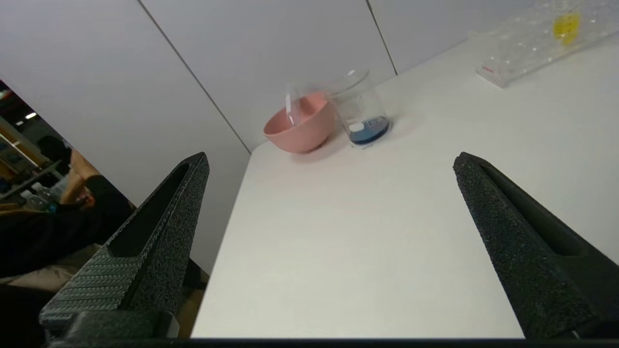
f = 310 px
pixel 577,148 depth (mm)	312
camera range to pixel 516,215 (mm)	84
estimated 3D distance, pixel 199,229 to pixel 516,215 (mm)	993
